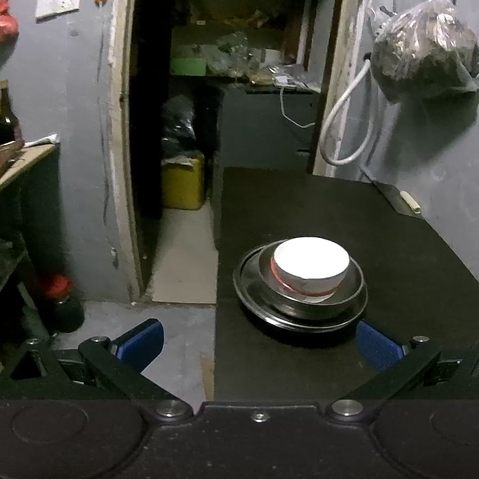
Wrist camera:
Input: Measure the width of the white bowl from the image. Reply in plain English.
Output: Close to 0.081 m.
Input: In terms of distance to the camera, which is greater: the yellow bin or the white bowl? Reply in plain English.
Output: The yellow bin is deeper.
Input: What distance separates the white bowl @ (x=308, y=265) from the yellow bin @ (x=181, y=182)? Reply in plain English.
Output: They're about 1.639 m apart.
